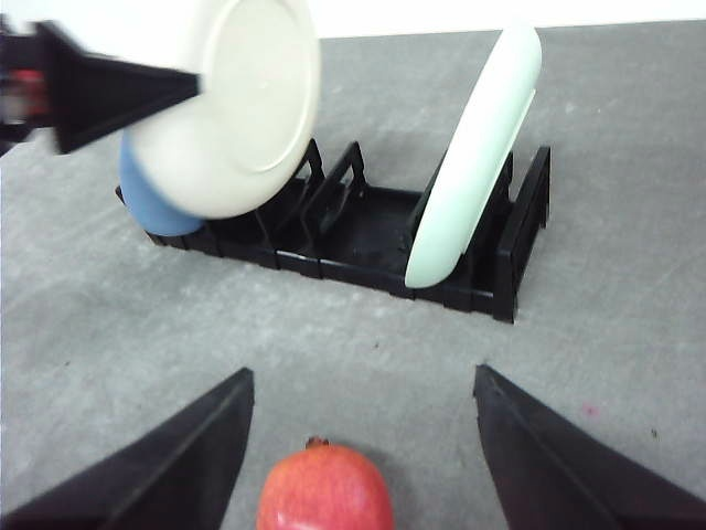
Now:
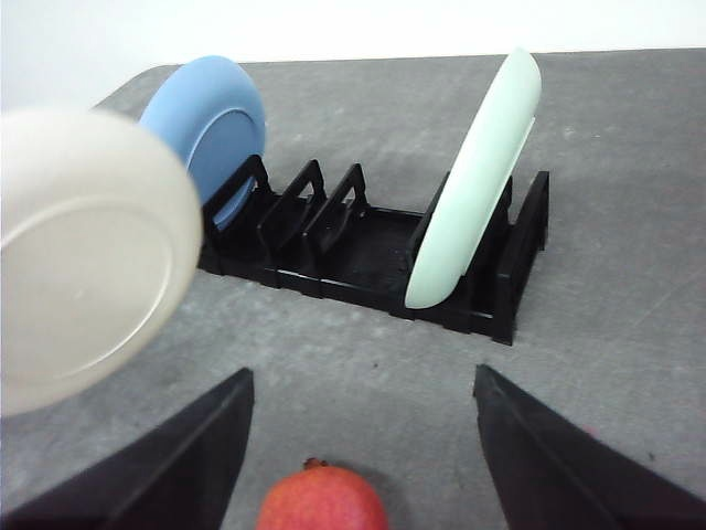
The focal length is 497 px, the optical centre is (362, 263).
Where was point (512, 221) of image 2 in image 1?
[512, 198]
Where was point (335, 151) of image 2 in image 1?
[334, 131]
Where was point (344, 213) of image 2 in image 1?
[343, 193]
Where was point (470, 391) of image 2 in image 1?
[471, 373]
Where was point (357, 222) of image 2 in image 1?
[356, 202]
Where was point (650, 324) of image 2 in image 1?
[652, 300]
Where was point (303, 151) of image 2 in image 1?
hidden
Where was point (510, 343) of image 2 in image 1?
[511, 322]
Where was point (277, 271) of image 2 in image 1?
[276, 252]
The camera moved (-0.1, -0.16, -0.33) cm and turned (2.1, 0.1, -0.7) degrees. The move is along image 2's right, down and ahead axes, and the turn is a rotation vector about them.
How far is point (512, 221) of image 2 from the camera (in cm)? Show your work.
Same point in image 1: (512, 198)
Lens distortion: small
Corrected for the turn = (512, 198) rotated by (-2.1, -0.1, 0.7) degrees = (511, 218)
Disparity in y = 218 − 221 = -3 px, too small to triangulate
Depth by eye ≈ 47.2 cm
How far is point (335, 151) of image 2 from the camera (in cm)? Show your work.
Same point in image 1: (334, 131)
Lens distortion: small
Corrected for the turn = (334, 131) rotated by (-2.1, -0.1, 0.7) degrees = (335, 150)
Disparity in y = 150 − 151 = -1 px, too small to triangulate
Depth by eye ≈ 62.4 cm
